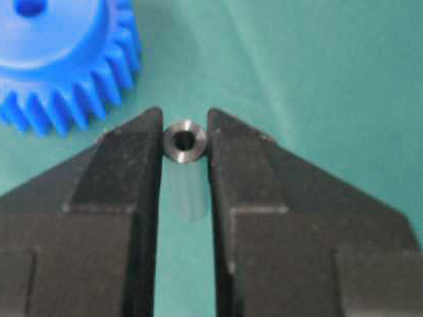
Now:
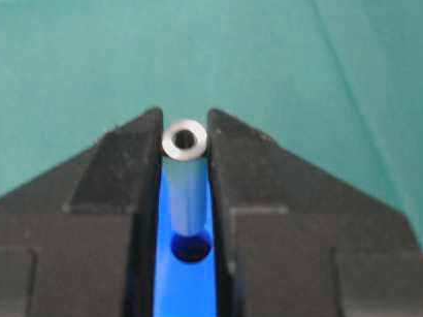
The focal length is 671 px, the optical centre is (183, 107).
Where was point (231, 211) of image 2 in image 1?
on the gripper
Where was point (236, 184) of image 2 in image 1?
on the gripper
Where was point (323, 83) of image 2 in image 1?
out of view
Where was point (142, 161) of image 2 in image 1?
on the gripper
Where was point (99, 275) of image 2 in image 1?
on the gripper
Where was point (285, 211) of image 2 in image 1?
on the gripper
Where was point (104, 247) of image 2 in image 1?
on the gripper
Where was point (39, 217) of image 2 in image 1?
on the gripper
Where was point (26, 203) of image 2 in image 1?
on the gripper
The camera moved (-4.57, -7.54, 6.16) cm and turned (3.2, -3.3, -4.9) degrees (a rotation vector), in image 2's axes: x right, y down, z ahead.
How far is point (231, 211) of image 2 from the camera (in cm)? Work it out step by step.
Match in image 1: it moves with the camera, so can't triangulate
Depth by eye ≈ 10.3 cm
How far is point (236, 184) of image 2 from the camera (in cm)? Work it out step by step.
Match in image 1: it moves with the camera, so can't triangulate
Depth by eye ≈ 11.1 cm
